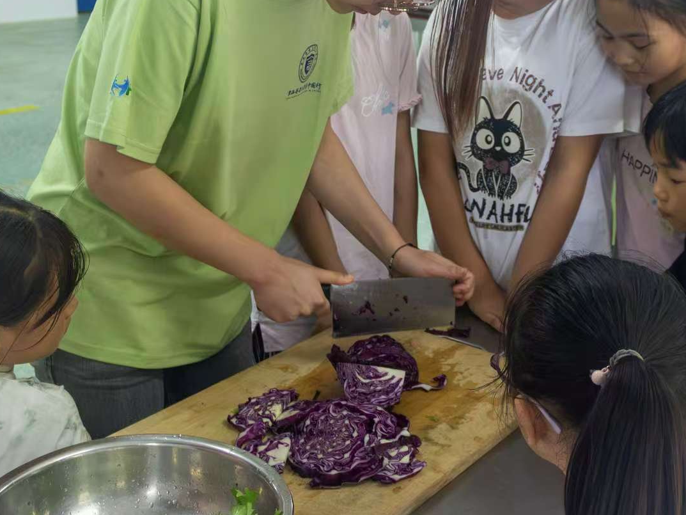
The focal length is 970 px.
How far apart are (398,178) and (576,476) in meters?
1.26

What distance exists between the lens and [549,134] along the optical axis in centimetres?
182

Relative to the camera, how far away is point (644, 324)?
0.91 meters

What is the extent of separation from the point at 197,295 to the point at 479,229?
64 cm

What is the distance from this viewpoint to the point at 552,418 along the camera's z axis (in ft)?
3.19

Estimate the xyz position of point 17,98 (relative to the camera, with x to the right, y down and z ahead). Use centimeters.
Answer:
(-207, -102, 641)

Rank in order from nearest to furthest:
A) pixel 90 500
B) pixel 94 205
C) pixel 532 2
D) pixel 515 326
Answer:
pixel 515 326 → pixel 90 500 → pixel 94 205 → pixel 532 2

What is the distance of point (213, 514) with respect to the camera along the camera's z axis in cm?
118

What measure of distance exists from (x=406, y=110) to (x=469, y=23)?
0.55 meters

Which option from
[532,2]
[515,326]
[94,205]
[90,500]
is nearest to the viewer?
[515,326]

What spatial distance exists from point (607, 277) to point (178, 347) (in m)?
0.81

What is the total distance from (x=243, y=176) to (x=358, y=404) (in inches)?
14.9

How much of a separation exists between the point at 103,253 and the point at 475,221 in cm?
77

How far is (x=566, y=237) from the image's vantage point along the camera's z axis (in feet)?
6.13

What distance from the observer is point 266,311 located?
145 centimetres

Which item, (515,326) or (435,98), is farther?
(435,98)

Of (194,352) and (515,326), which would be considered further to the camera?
(194,352)

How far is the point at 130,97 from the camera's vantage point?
126cm

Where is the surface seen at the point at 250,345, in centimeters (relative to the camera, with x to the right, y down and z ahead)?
(-16, 15, 175)

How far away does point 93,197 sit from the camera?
1454 mm

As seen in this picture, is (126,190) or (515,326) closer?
(515,326)

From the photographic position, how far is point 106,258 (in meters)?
1.49

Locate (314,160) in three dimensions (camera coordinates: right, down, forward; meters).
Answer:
(-0.05, -0.17, 1.70)
